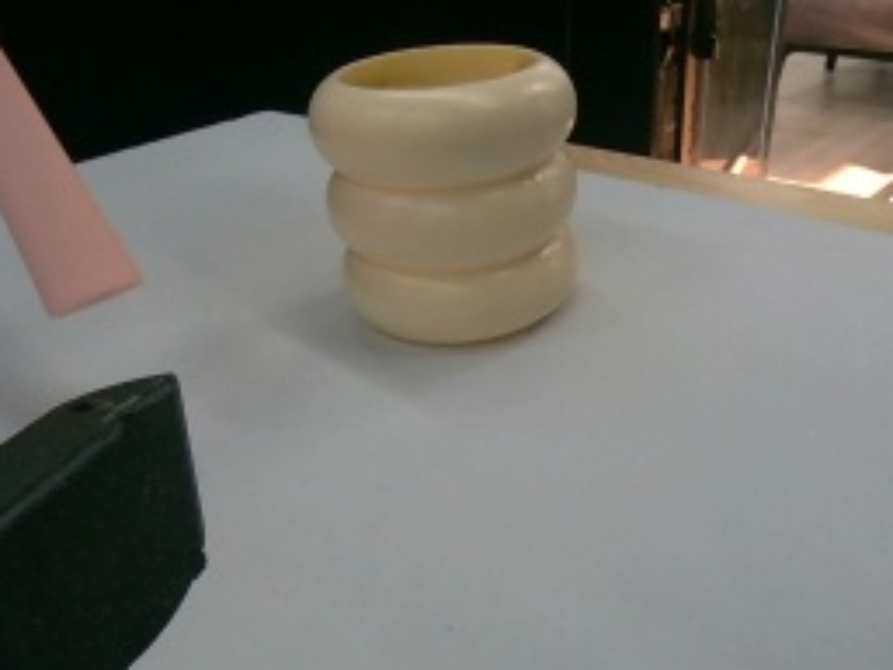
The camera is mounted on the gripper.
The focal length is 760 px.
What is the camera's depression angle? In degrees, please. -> 29 deg
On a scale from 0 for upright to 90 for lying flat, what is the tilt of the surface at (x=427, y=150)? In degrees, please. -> 3 deg
